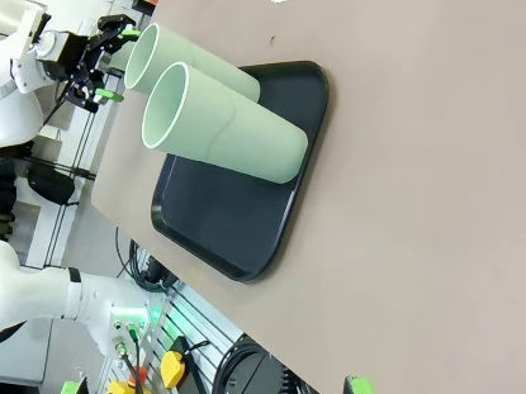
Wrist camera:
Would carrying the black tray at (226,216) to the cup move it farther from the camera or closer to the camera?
closer

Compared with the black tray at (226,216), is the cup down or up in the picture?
up

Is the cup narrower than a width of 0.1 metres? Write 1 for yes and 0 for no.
1

